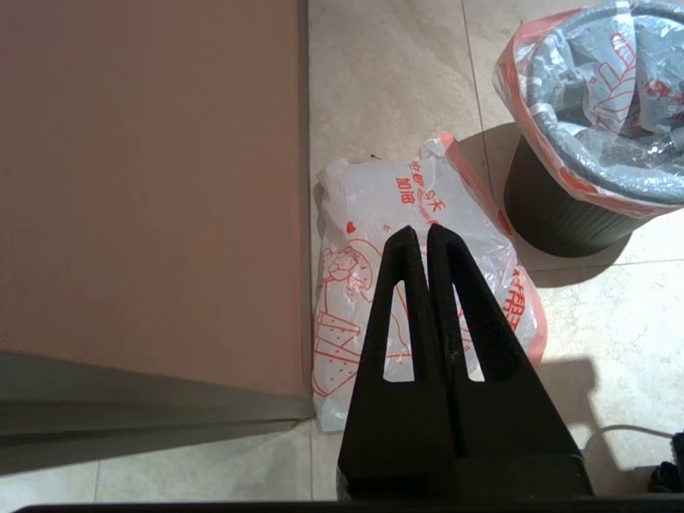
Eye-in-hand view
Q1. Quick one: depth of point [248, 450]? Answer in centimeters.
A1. 67.9 centimeters

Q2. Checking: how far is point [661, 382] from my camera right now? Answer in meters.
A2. 0.636 meters

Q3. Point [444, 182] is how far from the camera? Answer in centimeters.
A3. 68.8 centimeters

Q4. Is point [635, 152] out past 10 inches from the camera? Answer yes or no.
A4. Yes

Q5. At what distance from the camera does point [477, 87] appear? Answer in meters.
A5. 0.841 meters

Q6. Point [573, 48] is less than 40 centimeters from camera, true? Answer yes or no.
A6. No

